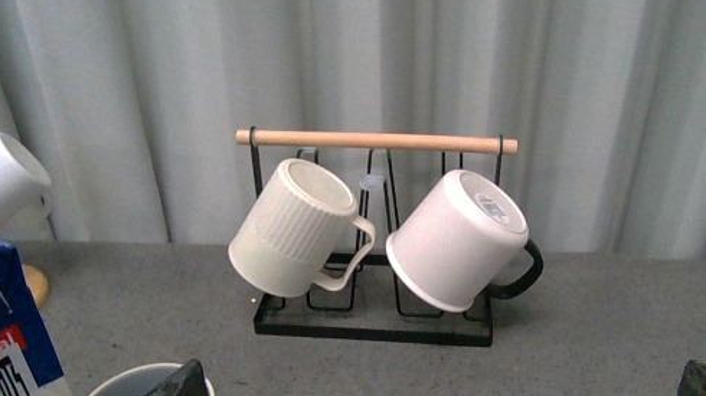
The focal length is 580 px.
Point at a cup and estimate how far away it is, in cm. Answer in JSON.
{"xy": [304, 209], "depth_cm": 45.7}
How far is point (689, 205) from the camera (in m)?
0.65
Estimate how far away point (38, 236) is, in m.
0.71
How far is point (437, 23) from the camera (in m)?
0.60
